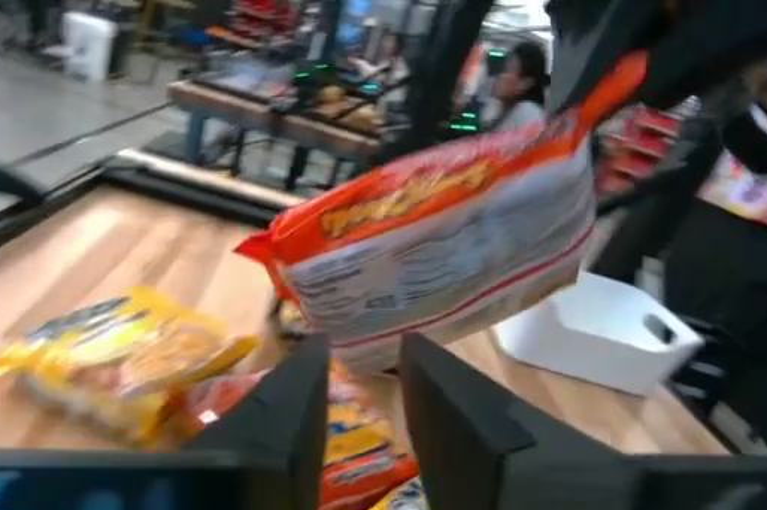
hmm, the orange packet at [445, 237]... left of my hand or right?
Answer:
right
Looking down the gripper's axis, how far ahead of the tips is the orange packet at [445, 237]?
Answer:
Approx. 5.7 centimeters.
